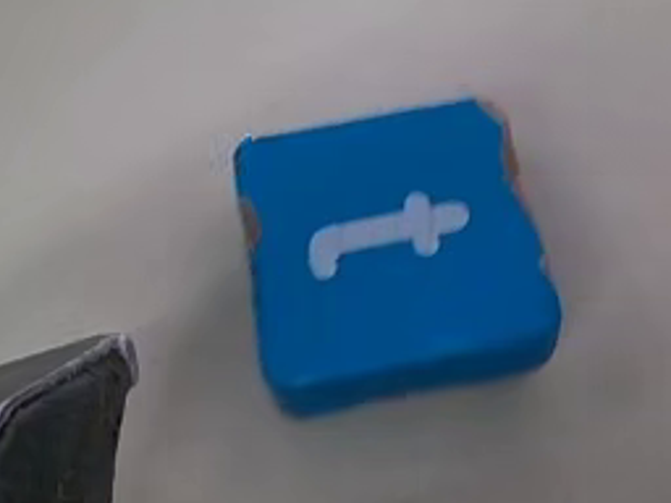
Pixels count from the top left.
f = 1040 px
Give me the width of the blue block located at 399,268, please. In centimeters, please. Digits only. 3.0
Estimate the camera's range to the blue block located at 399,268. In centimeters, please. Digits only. 10.7
